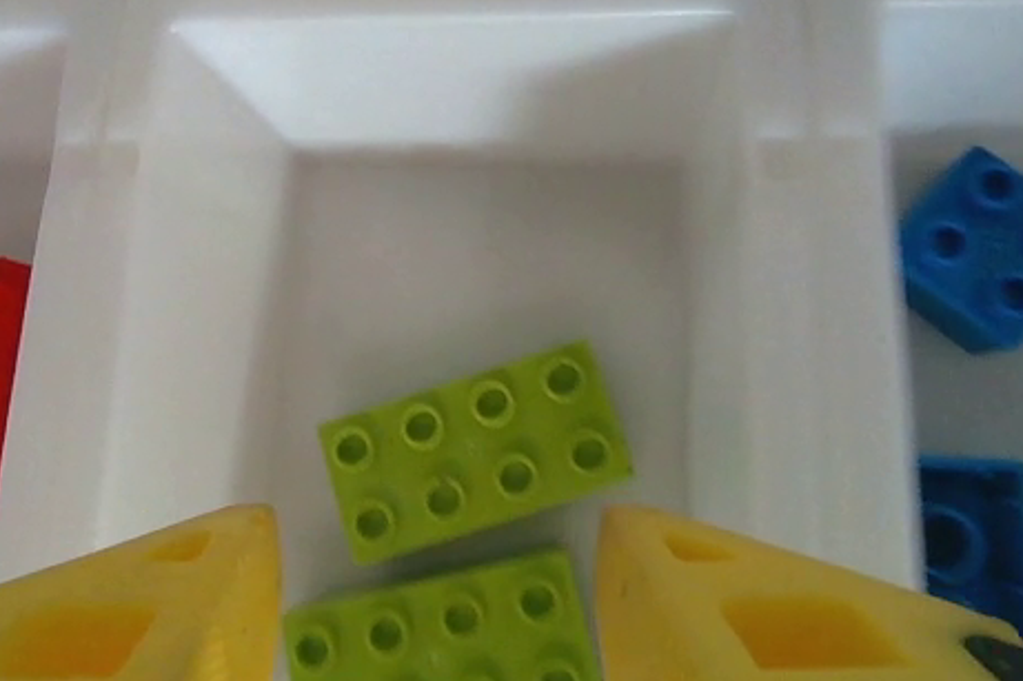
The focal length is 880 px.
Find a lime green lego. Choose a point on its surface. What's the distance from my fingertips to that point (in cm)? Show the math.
Where the fingertips would meet: pixel (438, 549), depth ≈ 9.3 cm
Lime green lego: pixel (456, 460), depth ≈ 18.7 cm
Ahead = object depth − fingertip depth = 18.7 − 9.3 = 9.4 cm
Right of the fingertips ≈ 0.4 cm
Down from the fingertips ≈ 1.6 cm
Total distance = √(ahead² + right² + down²) = √(9.4² + 0.4² + 1.6²) = 9.5 cm
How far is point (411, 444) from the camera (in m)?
0.187
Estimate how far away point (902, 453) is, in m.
0.123
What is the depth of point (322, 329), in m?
0.221
